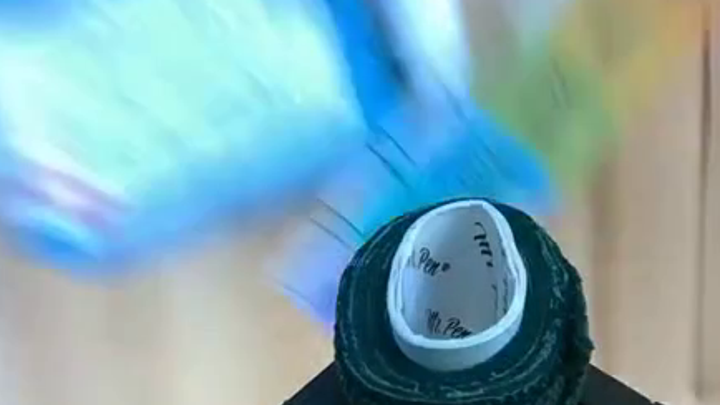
To be in line with the dark green bandage roll at pixel (463, 367), the fingertips should slide 0.4 centimetres left.
From where the picture was taken, the dark green bandage roll at pixel (463, 367) is about 6.7 centimetres away.
